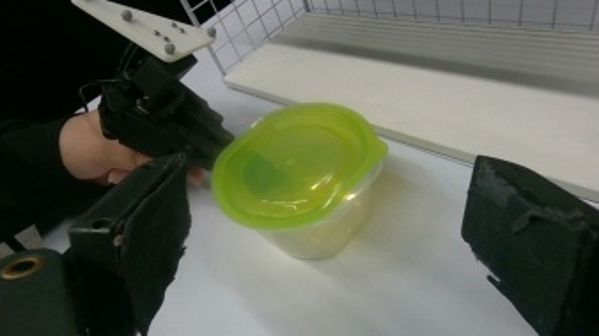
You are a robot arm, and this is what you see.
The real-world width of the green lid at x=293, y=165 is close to 10.0 centimeters.
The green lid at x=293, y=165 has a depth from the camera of 23.9 centimeters.
